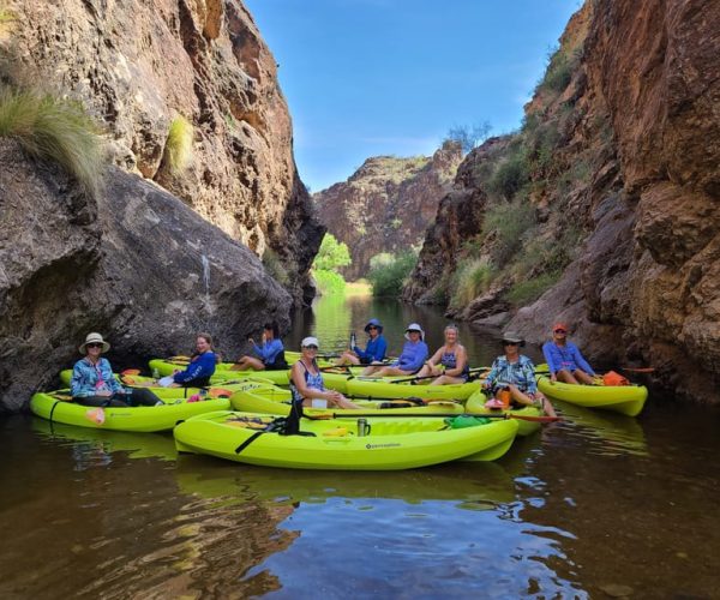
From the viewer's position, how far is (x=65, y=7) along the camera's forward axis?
11352 millimetres

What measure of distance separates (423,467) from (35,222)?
519 cm

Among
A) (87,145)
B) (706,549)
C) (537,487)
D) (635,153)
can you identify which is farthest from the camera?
(635,153)

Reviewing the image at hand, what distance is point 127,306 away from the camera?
384 inches

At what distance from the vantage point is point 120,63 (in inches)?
550

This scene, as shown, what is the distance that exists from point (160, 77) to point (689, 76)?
45.5 ft

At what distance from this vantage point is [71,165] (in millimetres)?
7762

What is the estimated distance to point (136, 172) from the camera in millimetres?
14219

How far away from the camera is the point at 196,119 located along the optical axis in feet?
64.4

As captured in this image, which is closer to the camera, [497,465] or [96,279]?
[497,465]

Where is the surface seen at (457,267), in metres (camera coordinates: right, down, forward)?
(5.04, -1.70, 32.22)

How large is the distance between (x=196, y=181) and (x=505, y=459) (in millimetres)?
14160

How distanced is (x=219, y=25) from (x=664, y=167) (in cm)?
1869

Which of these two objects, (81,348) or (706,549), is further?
(81,348)

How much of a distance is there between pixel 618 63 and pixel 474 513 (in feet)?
31.0

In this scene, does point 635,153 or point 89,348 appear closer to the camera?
point 89,348

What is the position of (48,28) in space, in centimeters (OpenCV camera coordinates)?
(-530, -463, 1064)

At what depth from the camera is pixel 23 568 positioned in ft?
11.9

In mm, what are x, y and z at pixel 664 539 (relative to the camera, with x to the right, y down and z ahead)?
(1962, 1544, 4031)

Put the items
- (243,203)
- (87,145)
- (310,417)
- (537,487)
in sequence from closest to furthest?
(537,487) → (310,417) → (87,145) → (243,203)

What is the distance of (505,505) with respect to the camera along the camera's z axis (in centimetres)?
475

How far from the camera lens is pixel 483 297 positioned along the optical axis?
933 inches

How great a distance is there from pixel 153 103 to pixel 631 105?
10.8m
